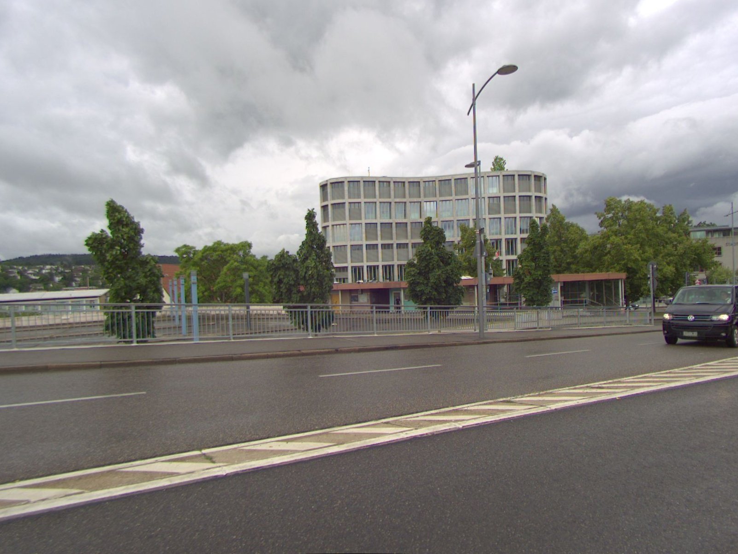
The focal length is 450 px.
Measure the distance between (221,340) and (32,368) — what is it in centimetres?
437

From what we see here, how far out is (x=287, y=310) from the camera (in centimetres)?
1370

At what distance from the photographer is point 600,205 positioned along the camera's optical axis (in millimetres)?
47612

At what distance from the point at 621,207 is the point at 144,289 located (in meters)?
46.4

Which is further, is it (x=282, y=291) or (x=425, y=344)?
(x=282, y=291)

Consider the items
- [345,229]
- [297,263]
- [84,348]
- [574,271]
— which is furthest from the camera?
[345,229]

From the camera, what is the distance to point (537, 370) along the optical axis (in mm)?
8913

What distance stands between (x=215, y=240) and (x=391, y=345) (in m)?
44.7

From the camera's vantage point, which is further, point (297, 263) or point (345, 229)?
point (345, 229)

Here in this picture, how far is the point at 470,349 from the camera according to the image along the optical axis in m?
12.1

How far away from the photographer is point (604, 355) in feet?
35.6

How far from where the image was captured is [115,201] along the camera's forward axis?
484 inches

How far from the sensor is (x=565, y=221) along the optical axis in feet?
178

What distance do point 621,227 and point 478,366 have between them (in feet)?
143

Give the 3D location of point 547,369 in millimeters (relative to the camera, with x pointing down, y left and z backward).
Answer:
(1723, -3440, -8882)

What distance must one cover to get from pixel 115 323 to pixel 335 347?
19.5ft

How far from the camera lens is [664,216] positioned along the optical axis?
161ft

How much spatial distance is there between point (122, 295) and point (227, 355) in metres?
4.10

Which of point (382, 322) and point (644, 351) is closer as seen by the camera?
point (644, 351)

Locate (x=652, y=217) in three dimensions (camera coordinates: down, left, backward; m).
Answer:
(-6.43, -31.72, -51.79)

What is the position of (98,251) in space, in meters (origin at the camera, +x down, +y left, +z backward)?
(-0.63, 7.06, -11.68)

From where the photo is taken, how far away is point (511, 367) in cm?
905

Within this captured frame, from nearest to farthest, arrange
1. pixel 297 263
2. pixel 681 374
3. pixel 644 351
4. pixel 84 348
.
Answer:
pixel 681 374 → pixel 84 348 → pixel 644 351 → pixel 297 263
